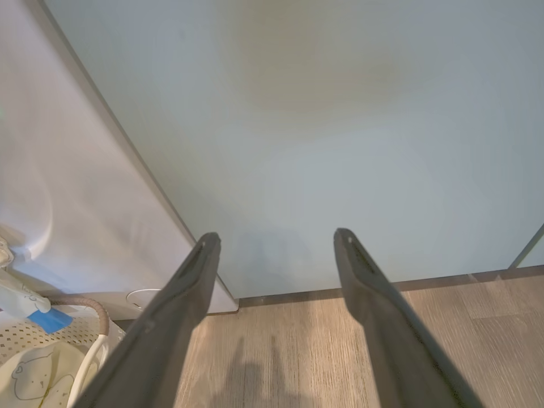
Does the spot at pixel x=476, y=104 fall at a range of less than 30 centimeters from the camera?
yes
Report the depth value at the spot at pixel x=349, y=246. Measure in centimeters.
roughly 8.8 centimeters
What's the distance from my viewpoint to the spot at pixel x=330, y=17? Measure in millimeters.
roughly 159 millimeters
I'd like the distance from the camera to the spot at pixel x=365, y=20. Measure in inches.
roughly 6.3 inches
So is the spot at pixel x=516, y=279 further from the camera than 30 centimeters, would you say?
yes
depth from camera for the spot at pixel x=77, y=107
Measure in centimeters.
roughly 20.0 centimeters
